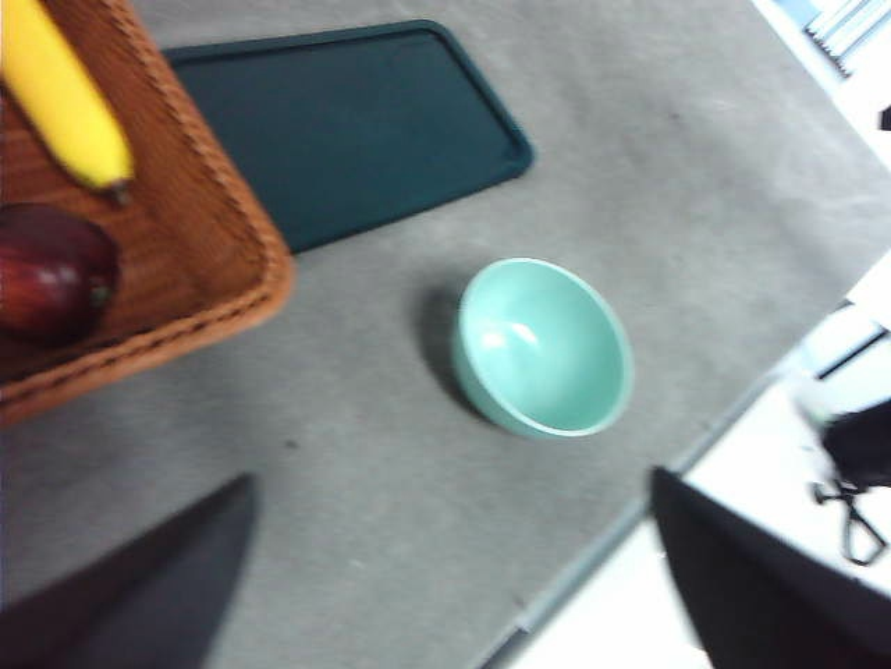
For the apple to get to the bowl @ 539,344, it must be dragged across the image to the right.
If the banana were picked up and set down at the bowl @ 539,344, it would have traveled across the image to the right.
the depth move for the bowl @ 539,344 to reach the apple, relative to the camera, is closer
